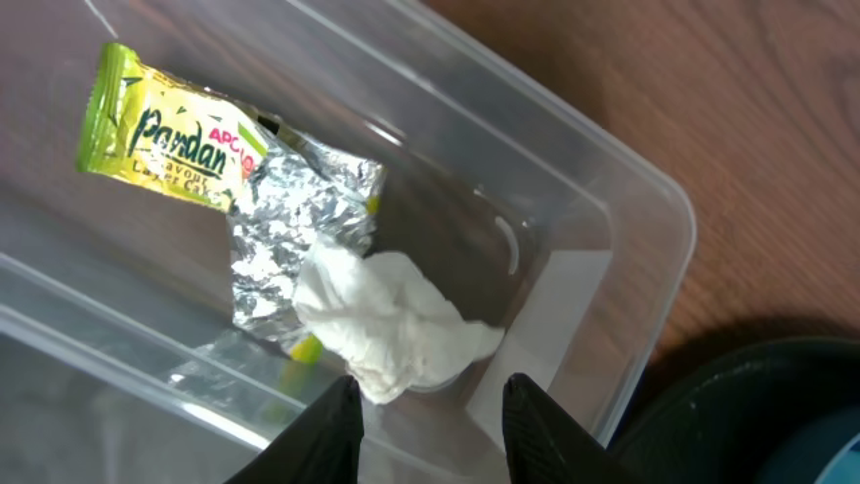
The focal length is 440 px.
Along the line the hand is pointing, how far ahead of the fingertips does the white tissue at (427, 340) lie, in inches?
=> Close to 3 in.
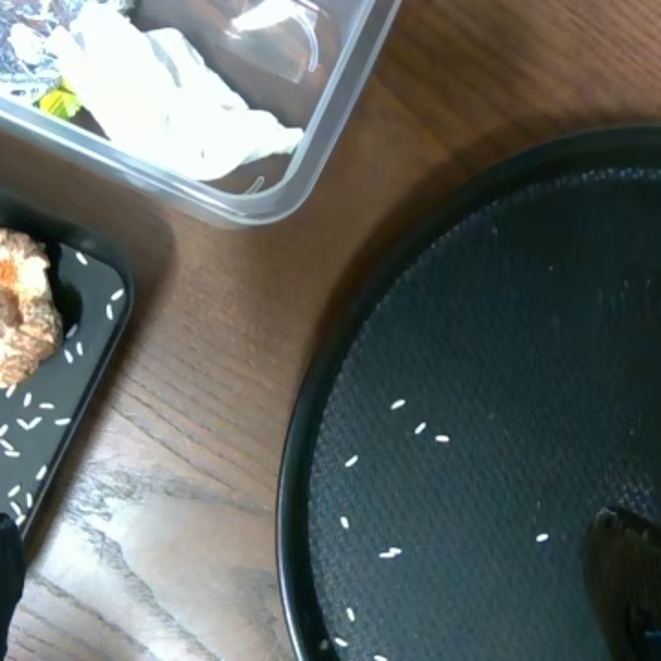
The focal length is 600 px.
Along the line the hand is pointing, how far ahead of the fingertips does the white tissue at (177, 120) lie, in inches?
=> Close to 7 in.
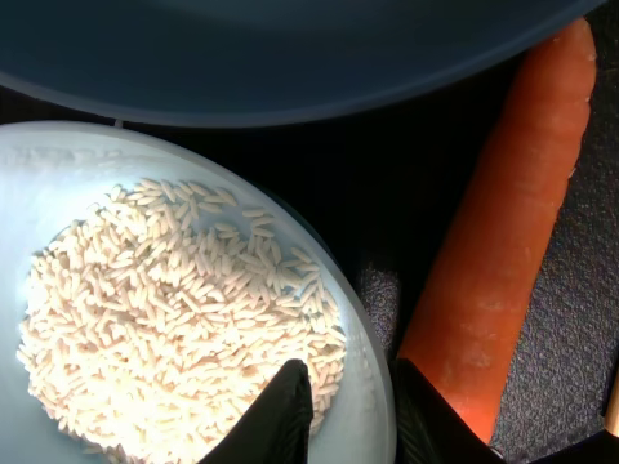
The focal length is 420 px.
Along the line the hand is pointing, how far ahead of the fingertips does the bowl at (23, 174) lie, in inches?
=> Close to 1 in.
